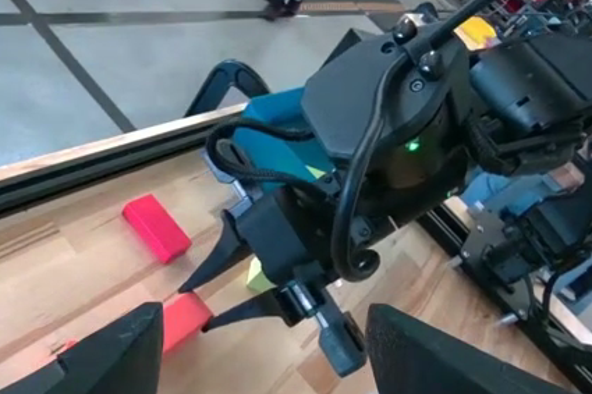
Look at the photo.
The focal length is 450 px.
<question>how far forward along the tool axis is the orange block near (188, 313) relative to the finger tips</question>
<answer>207 millimetres</answer>
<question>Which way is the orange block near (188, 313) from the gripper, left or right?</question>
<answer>Left</answer>
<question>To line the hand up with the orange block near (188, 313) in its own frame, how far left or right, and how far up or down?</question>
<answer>Left by 44 millimetres / down by 108 millimetres</answer>
